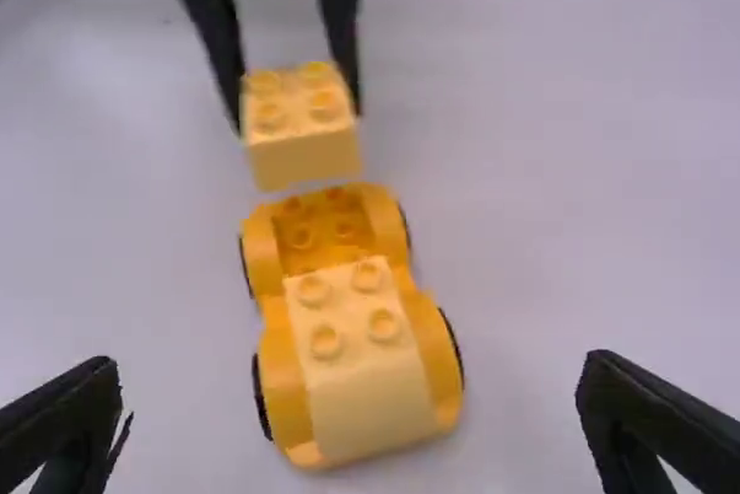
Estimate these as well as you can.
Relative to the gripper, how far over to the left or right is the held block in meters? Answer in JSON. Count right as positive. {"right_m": -0.013}
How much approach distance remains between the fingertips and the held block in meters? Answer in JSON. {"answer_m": 0.061}
